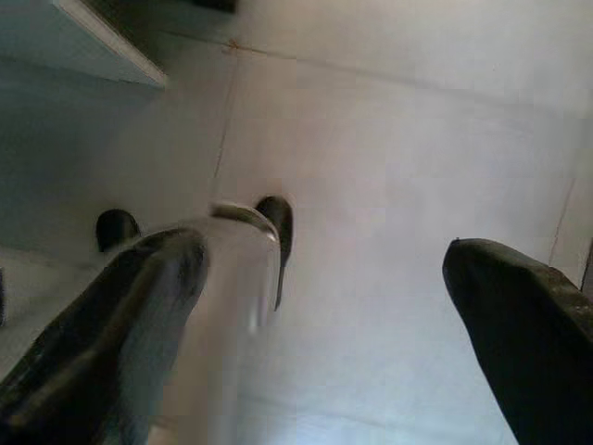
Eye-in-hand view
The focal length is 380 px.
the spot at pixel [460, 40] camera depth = 59.4 centimetres
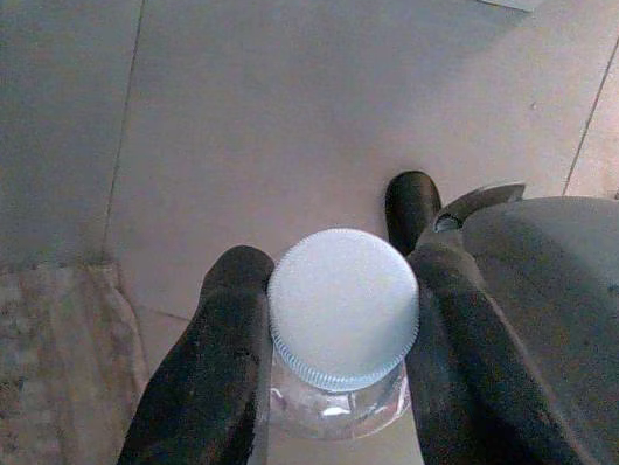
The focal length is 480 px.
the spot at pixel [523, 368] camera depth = 6.2 centimetres
